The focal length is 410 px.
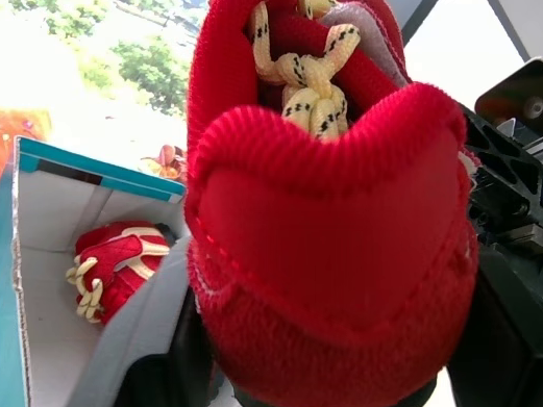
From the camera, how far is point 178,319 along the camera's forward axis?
0.067 meters

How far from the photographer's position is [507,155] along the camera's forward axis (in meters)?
0.110

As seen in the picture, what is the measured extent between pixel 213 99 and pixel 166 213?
30.3 cm

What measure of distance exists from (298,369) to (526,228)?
0.083m

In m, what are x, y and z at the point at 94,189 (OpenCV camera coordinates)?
(-0.132, -0.010, 0.312)

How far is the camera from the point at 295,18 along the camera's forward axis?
0.078m

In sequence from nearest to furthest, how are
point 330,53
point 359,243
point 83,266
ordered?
point 359,243, point 330,53, point 83,266

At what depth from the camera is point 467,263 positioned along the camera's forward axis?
0.064 meters

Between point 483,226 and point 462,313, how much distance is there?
0.055 m

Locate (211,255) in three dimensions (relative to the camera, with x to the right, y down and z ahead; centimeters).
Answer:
(-0.9, 0.8, 6.2)

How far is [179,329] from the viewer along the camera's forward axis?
0.065 m

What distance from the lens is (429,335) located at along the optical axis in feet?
0.205

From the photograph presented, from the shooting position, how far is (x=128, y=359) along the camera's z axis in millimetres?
61

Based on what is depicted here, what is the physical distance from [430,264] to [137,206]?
1.022 feet

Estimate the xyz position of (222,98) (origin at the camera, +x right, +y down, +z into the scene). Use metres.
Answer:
(-0.008, -0.018, 0.070)

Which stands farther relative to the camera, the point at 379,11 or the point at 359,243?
the point at 379,11

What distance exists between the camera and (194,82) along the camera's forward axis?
7.2 cm

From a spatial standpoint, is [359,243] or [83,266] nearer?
[359,243]

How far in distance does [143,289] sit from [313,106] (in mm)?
45

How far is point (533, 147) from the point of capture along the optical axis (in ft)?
0.452

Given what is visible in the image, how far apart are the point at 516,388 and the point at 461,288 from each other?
0.018 metres

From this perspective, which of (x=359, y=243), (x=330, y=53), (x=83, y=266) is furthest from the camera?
(x=83, y=266)

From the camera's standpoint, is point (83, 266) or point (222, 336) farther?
point (83, 266)
